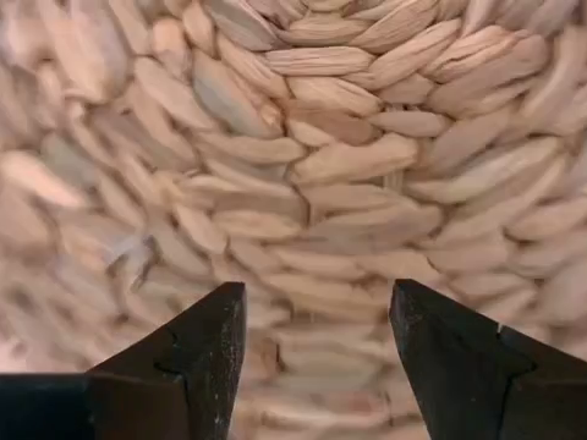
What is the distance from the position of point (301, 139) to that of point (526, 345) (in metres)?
0.081

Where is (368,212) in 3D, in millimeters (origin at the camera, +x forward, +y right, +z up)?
(124, 23, 2)

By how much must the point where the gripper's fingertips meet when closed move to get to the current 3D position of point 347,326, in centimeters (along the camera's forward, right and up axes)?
(2.0, 0.9, -1.6)

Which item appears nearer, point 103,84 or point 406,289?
point 406,289

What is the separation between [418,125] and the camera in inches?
4.65

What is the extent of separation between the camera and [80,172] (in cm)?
13.1

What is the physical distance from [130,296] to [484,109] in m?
0.129

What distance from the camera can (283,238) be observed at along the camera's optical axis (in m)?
0.127

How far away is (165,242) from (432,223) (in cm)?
8.6

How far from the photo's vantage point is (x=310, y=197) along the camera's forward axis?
0.410ft

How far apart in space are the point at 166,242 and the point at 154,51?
0.061 m

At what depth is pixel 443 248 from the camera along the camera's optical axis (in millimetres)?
123

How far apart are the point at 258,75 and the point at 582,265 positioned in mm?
114

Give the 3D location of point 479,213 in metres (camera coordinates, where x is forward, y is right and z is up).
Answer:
(0.120, 0.056, 0.002)

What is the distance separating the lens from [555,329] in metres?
0.124

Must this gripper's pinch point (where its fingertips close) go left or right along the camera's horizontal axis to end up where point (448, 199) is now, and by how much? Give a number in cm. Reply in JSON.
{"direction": "right", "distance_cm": 3.8}

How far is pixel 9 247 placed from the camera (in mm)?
137

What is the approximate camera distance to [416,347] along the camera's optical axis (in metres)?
0.093

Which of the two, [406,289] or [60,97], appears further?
[60,97]

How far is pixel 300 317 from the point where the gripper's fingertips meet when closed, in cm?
2.5

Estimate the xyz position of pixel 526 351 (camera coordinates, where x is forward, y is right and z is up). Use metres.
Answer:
(0.065, 0.039, -0.022)

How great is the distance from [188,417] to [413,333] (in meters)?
0.056

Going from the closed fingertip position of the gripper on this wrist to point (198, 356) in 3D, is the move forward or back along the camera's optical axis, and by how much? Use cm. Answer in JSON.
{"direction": "back", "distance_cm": 4.5}

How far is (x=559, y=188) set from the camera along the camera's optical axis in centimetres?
11.7

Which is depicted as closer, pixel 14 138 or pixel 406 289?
pixel 406 289
